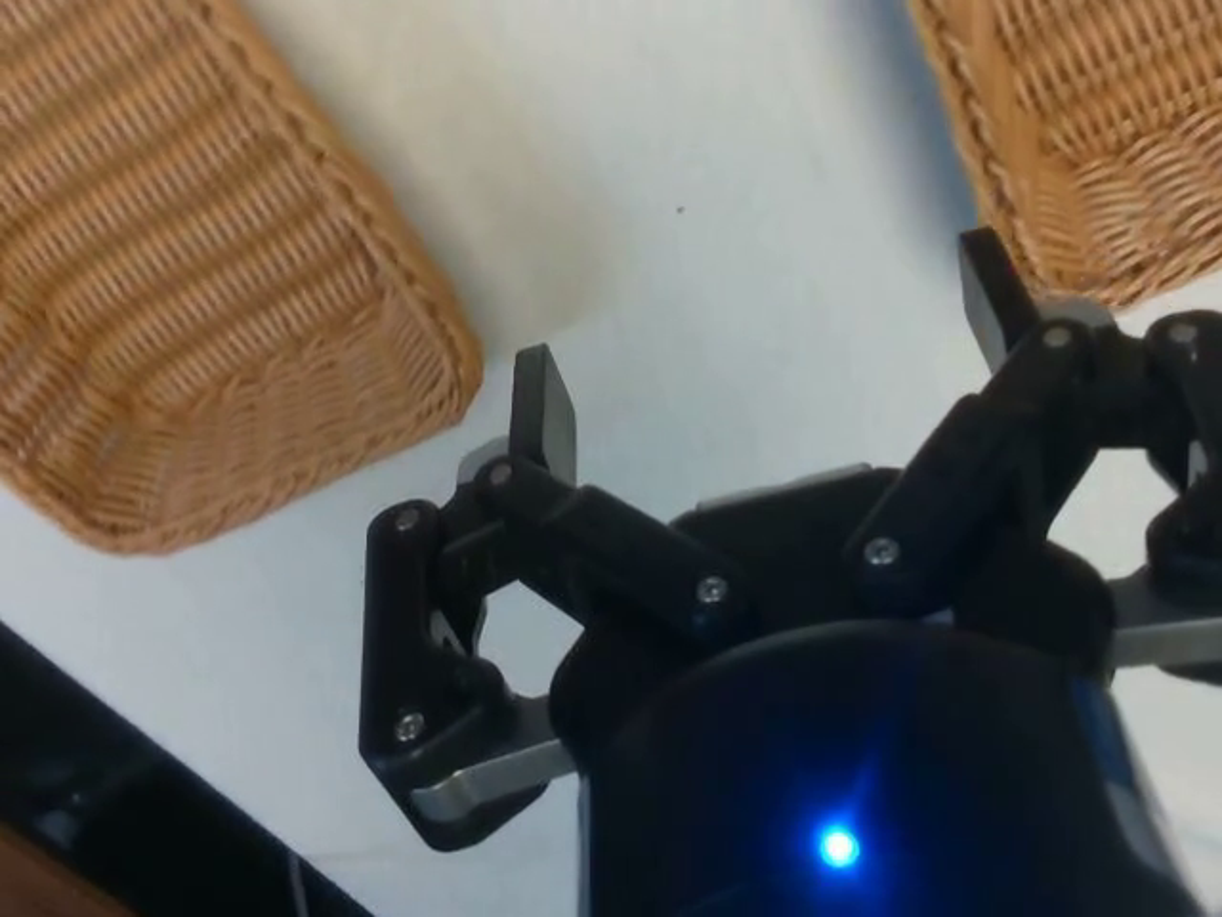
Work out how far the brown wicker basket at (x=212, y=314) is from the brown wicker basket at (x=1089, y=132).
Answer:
339 mm.
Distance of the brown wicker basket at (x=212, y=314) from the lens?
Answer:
470 mm.
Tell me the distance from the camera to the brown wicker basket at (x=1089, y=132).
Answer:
413 mm.
